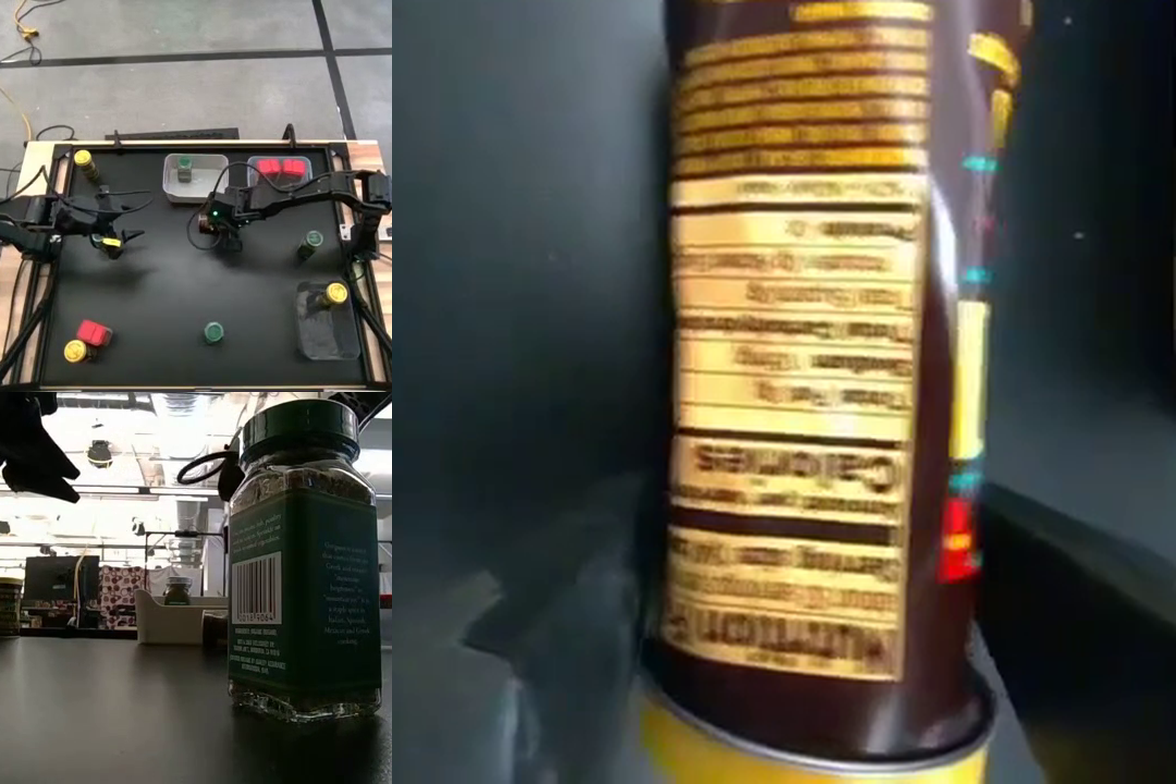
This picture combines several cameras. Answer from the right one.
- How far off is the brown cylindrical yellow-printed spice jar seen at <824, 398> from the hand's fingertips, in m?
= 0.030
